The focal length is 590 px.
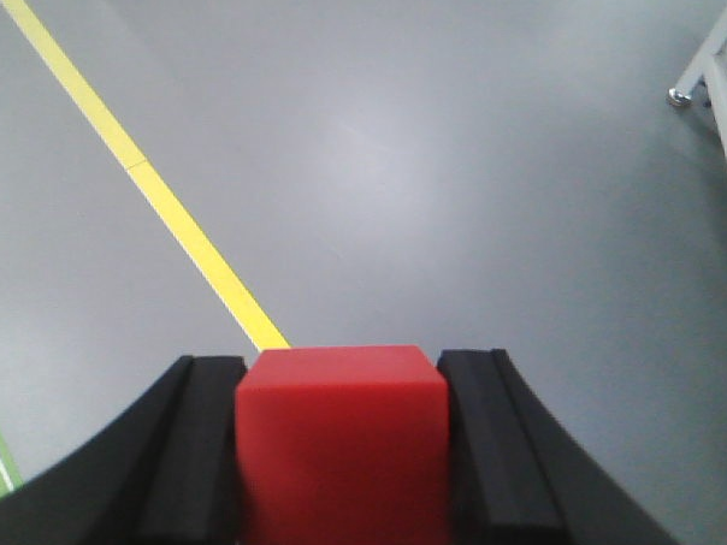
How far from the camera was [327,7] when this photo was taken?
1698mm

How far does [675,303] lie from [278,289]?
2.771ft

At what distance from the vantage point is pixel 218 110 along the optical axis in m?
1.458

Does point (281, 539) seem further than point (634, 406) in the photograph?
No

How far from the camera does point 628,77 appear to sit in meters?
1.656

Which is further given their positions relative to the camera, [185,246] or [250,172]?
[250,172]

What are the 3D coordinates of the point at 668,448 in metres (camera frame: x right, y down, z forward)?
(0.568, 0.327, 1.158)

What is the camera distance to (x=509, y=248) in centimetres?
133.8

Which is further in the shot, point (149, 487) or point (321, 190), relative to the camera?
point (321, 190)

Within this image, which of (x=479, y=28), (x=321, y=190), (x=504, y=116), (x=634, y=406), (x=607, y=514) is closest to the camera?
(x=607, y=514)

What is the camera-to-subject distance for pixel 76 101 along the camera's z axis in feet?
4.696

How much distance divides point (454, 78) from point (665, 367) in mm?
874

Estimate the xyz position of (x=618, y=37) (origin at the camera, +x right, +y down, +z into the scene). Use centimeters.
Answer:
(73.9, -68.3, 173.8)

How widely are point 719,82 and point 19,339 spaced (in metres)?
1.660

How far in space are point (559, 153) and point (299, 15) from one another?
2.695 ft

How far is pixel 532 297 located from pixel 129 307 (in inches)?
32.69

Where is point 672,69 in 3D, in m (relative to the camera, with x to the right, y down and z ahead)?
(0.865, -0.572, 1.688)

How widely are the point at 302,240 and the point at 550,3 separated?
3.725 feet

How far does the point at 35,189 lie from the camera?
1.292 metres

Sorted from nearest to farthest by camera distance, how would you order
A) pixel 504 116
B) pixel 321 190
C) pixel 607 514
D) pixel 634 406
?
pixel 607 514 → pixel 634 406 → pixel 321 190 → pixel 504 116

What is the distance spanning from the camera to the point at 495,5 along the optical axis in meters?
1.767

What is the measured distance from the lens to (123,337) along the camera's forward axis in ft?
3.751

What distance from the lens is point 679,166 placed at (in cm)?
150.5
